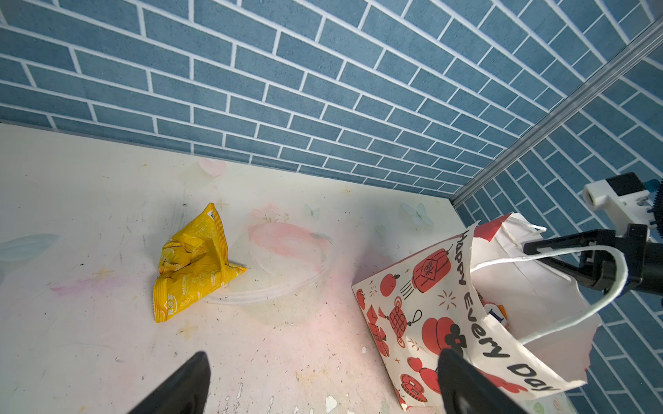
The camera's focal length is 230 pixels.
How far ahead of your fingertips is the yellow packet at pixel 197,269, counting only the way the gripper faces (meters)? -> 0.209
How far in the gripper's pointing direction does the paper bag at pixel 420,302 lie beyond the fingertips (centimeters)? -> 16.8
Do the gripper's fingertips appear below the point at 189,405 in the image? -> no
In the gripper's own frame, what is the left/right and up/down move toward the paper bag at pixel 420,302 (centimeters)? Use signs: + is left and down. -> -13.1, 13.3
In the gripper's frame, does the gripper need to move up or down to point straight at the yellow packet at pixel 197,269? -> down
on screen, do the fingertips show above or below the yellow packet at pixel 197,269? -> below
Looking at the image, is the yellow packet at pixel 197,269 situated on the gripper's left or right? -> left
